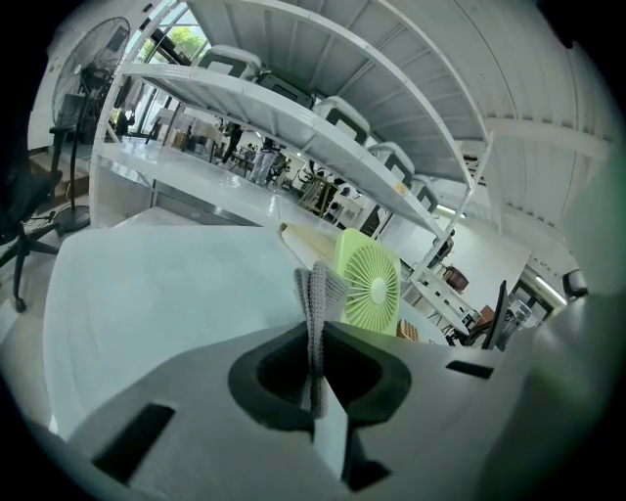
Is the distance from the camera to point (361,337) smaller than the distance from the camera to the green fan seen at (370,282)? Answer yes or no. Yes.
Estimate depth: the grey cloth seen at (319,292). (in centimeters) 9.7cm.
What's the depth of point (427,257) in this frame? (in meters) 0.913m.
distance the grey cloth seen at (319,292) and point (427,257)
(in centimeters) 114.5cm.
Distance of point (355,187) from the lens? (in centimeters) 112.0cm.
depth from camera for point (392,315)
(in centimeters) 18.6cm.
